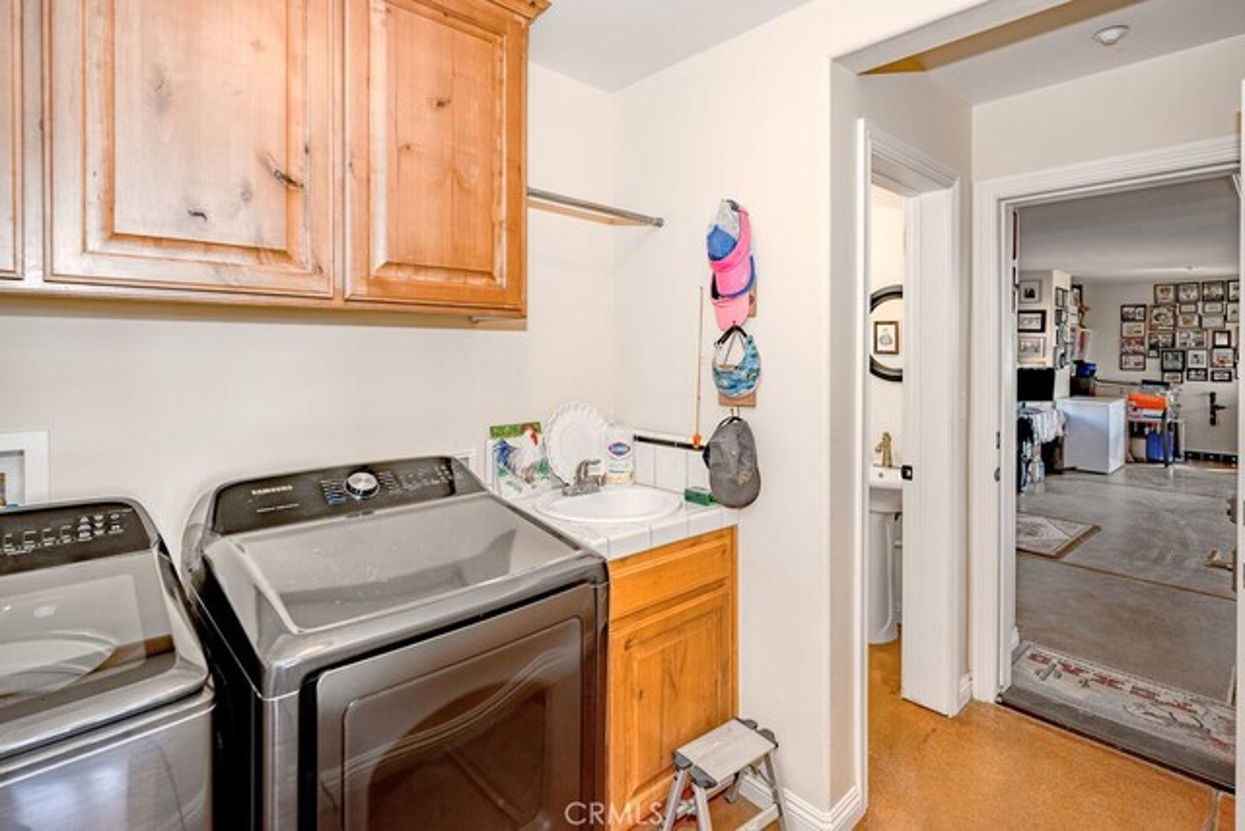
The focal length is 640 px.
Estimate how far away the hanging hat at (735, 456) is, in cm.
190.8
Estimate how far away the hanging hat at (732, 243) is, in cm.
193.1
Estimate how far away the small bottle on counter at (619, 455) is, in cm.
226.8
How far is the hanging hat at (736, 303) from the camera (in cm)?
198.3
